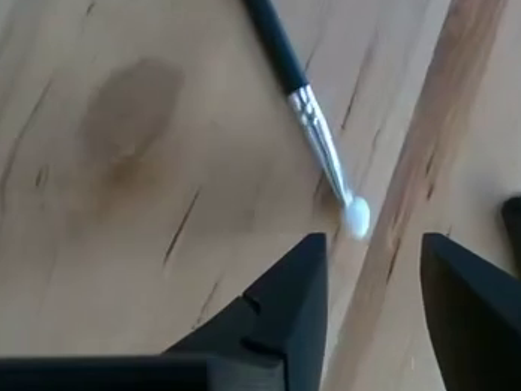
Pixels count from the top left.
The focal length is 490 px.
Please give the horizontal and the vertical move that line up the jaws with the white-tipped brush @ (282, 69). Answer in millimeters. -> Left by 24 millimeters, up by 37 millimeters.
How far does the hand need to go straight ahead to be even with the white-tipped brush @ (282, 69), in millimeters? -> Approx. 24 millimeters.
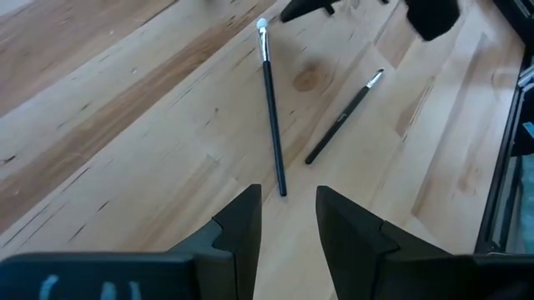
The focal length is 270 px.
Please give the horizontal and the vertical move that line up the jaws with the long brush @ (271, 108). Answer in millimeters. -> Left by 9 millimeters, up by 16 millimeters.
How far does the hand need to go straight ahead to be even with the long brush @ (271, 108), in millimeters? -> Approx. 111 millimeters.
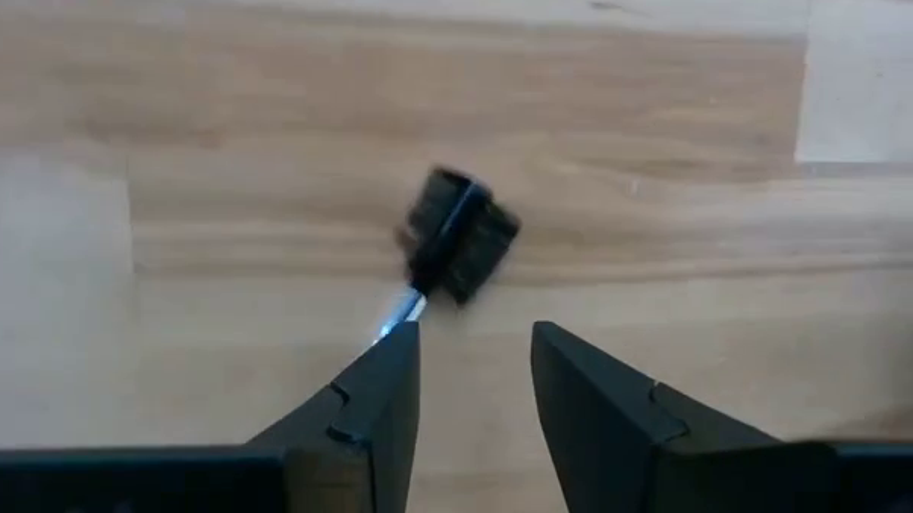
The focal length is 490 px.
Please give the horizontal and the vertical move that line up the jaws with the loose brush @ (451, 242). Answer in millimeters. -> Left by 7 millimeters, up by 17 millimeters.
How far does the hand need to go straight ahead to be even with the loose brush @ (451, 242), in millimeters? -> Approx. 18 millimeters.
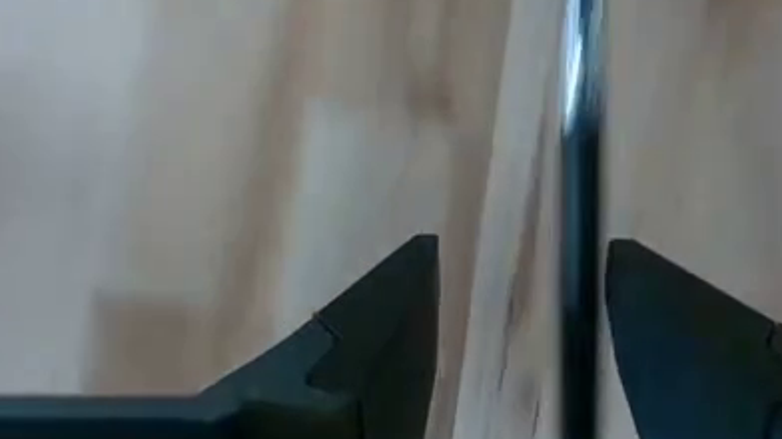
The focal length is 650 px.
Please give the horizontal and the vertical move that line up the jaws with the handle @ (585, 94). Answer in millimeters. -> Right by 14 millimeters, up by 20 millimeters.
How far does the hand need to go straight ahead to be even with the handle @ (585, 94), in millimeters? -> Approx. 42 millimeters.
